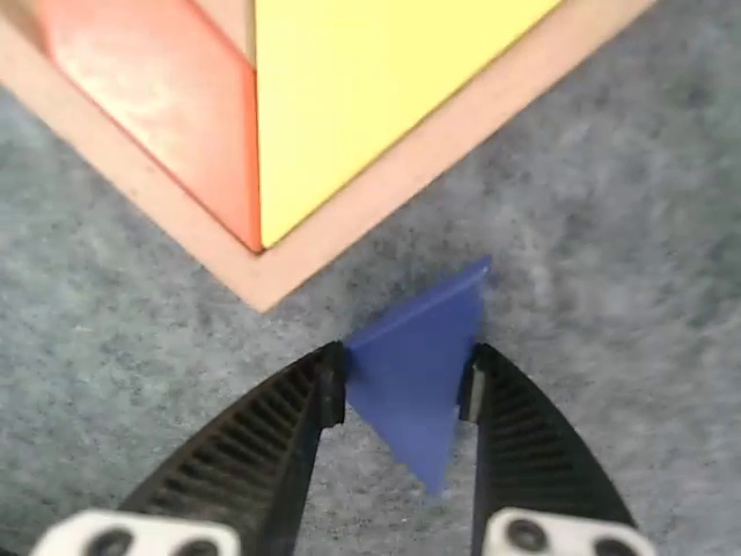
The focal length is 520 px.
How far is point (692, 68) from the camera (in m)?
0.098
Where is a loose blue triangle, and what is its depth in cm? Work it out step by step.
Position in the image: (423, 330)
Edges: (345, 347), (462, 375)
Apparent size = √((462 − 345)² + (375 − 347)²) = 120 px
True size ≈ 2.7 cm
Distance from the camera = focal length × true size / apparent size = 520 × 2.7 / 120 = 11.7 cm
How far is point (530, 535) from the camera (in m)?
0.074
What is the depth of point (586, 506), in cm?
7.9
